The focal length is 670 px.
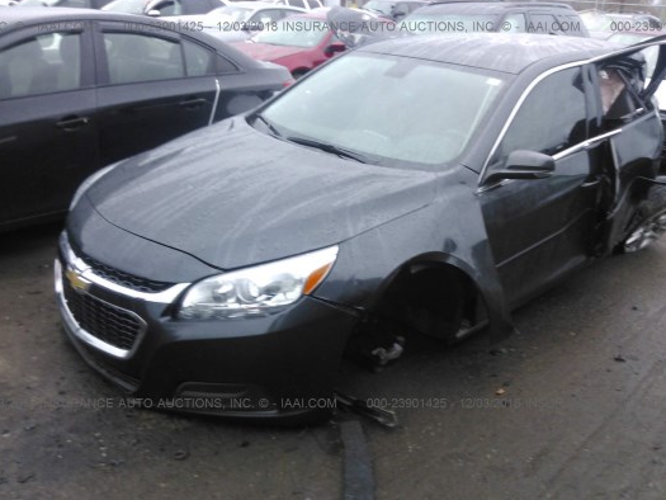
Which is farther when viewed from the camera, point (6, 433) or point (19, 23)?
point (19, 23)

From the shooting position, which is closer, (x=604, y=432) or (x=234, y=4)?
(x=604, y=432)

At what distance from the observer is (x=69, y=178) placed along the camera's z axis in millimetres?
4615

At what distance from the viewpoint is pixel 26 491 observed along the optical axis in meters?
2.61

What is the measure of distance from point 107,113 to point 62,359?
79.3 inches

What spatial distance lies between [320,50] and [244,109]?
230 inches

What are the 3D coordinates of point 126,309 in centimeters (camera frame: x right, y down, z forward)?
(-84, 24, 275)

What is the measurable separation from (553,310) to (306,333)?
2.33m

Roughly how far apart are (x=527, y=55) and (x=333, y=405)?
2366 mm

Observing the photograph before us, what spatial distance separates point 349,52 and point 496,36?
0.98 metres

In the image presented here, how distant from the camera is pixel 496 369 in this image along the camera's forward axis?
3.67 meters

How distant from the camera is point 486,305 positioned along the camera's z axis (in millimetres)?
3190

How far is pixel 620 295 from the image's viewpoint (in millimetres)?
4706

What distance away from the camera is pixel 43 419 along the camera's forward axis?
2999mm

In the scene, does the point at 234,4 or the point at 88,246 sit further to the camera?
the point at 234,4

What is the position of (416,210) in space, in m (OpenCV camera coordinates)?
(0.38, -0.18, 3.05)

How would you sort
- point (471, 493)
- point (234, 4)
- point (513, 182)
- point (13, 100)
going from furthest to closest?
point (234, 4)
point (13, 100)
point (513, 182)
point (471, 493)

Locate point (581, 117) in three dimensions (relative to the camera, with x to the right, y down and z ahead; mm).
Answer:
(1515, -808, 4047)

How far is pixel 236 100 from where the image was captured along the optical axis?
5.59m

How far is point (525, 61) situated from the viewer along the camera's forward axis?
12.5 feet

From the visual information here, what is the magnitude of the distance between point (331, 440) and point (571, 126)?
2360 mm

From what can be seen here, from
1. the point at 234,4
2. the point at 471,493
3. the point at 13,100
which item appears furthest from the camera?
the point at 234,4

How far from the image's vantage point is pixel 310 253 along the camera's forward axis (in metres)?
2.74
